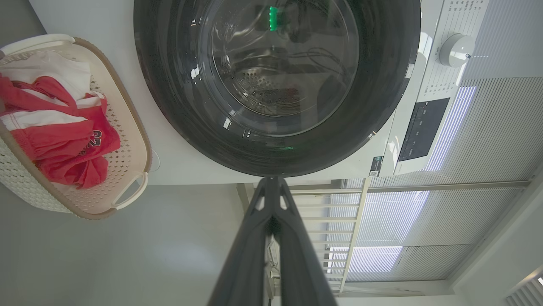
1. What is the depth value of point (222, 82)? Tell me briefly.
Point (222, 82) sits 17.0 in from the camera.
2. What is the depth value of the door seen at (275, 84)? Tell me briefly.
The door seen at (275, 84) sits 16.8 in from the camera.
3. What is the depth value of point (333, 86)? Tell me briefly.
Point (333, 86) sits 15.6 in from the camera.
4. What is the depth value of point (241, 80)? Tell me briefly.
Point (241, 80) sits 16.9 in from the camera.
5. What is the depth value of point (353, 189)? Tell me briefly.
Point (353, 189) sits 63.3 in from the camera.
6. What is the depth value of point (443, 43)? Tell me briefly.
Point (443, 43) sits 13.6 in from the camera.
